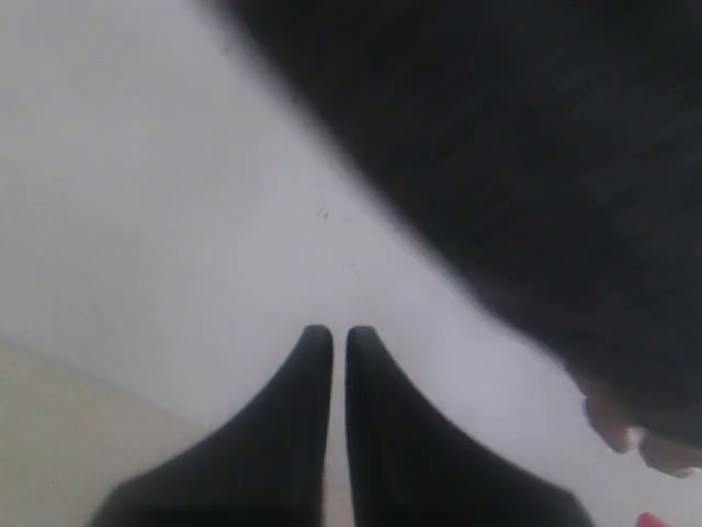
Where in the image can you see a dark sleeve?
(527, 155)

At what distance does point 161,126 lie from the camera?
0.574 m

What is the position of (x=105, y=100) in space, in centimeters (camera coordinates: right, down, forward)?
(-25.0, -14.2, 56.0)

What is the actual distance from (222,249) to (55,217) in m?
0.177

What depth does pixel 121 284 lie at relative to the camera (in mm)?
617

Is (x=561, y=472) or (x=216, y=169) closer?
(x=216, y=169)

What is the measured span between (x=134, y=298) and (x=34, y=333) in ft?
0.387

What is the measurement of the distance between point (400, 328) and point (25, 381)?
414 mm

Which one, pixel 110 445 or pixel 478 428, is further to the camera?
pixel 478 428

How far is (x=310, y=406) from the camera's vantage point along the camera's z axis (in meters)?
0.081

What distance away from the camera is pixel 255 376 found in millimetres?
667

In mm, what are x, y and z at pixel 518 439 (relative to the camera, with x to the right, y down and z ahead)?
(226, 267, 725)

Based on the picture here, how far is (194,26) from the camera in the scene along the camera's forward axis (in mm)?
554

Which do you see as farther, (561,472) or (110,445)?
(561,472)

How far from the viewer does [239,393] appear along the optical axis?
67.1 centimetres

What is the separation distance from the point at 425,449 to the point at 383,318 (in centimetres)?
59.6

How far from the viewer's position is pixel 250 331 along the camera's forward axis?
648 mm

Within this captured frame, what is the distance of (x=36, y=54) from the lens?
540 millimetres
